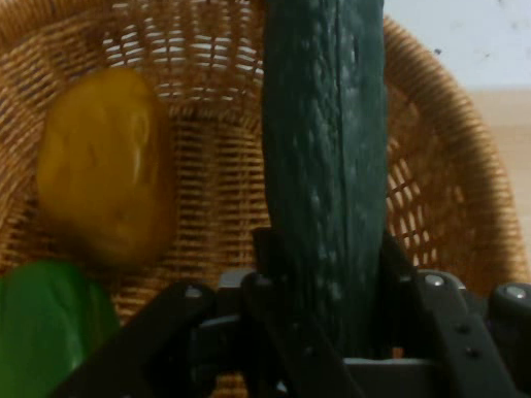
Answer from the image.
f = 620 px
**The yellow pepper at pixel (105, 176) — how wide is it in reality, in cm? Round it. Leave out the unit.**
6

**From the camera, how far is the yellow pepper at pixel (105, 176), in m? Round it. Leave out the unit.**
0.25

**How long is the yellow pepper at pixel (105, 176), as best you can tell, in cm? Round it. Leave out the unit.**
8

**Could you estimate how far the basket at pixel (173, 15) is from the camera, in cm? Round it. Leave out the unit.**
28

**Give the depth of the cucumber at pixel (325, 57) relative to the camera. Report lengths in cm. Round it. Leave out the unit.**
15

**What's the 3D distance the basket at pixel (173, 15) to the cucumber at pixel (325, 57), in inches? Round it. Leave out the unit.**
6

